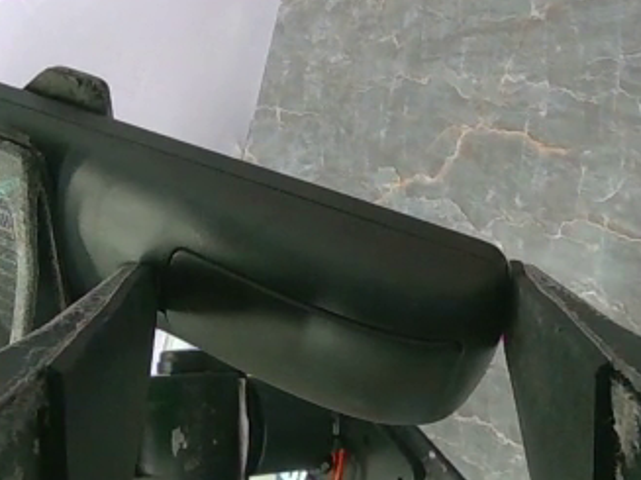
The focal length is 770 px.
Depth comparison of pixel [553, 34] and pixel [24, 128]: the farther is pixel [553, 34].
In this image, the depth of pixel [14, 245] is roughly 15.0 centimeters.
The camera is separated from pixel [636, 16] by 33.2 centimeters.
Of pixel [87, 91] and pixel [606, 416], the more remote from the camera is pixel [87, 91].
